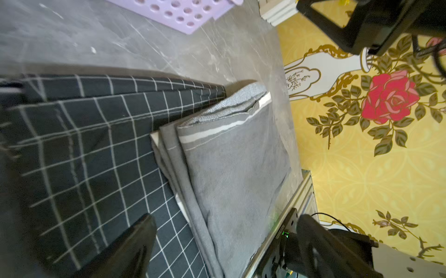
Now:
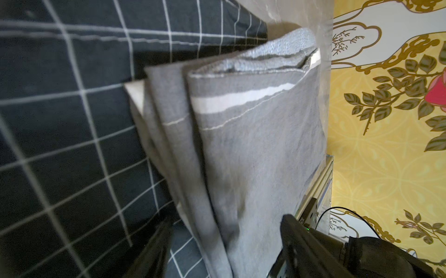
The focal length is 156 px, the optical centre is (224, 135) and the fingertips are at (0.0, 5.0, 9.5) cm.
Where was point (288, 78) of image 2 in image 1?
[236, 118]
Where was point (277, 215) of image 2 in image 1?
[249, 213]
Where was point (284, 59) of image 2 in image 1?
[232, 108]
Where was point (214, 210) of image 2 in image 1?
[195, 196]
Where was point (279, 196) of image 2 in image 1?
[249, 199]
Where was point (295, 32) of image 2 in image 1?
[243, 89]
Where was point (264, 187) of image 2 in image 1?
[234, 190]
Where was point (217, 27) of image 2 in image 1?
[190, 101]
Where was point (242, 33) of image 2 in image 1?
[206, 98]
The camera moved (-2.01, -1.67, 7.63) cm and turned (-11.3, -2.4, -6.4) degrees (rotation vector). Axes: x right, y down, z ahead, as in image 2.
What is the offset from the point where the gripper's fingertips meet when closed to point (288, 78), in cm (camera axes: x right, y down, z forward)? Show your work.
In image 1: (236, 118)
Lens distortion: small
With the camera's turn undone = (236, 118) rotated by (11.3, 2.4, 6.4) degrees = (247, 88)
Shift in x = 247 - 288 = -41 px
Pixels from centre = 247 - 224 = 23 px
Depth = (focal length * move right - pixels from centre * move ahead) / shift = (156 * (-2.01) - 23 * 7.63) / (-41) = (-313.56 - 175.49) / (-41) = -489.05 / (-41) = 11.9 cm
Right of the camera: about 4.9 cm
Down from the camera: about -4.1 cm
Offset = (right, down, depth) - fingertips = (4.9, -4.1, 11.9) - (0.0, 5.0, 9.5) = (4.9, -9.1, 2.4) cm
Would the fingertips close on that exact spot? no
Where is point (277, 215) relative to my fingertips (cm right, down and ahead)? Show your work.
In image 1: (249, 213)
Lens distortion: small
With the camera's turn undone = (249, 213) rotated by (11.3, 2.4, 6.4) degrees = (247, 180)
Shift in y = 180 - 215 = -35 px
Pixels from centre = 180 - 135 = 45 px
Depth = (focal length * move down - pixels from centre * move ahead) / shift = (156 * (-1.67) - 45 * 7.63) / (-35) = (-260.52 - 343.35) / (-35) = -603.87 / (-35) = 17.3 cm
Right of the camera: about 5.9 cm
Down from the camera: about 8.4 cm
Offset = (right, down, depth) - fingertips = (5.9, 8.4, 17.3) - (0.0, 5.0, 9.5) = (5.9, 3.4, 7.8) cm
Would the fingertips close on that exact spot? no
